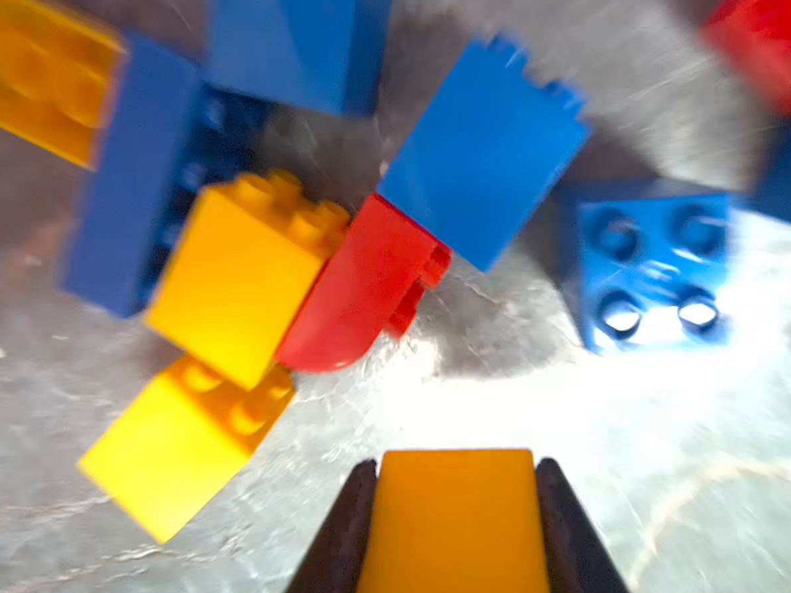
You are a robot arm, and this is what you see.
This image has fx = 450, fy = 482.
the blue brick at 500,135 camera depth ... 9.8 cm
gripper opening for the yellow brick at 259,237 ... 3.3 cm
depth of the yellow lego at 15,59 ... 11.5 cm
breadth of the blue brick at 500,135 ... 3.1 cm
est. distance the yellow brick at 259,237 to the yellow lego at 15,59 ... 7.9 cm
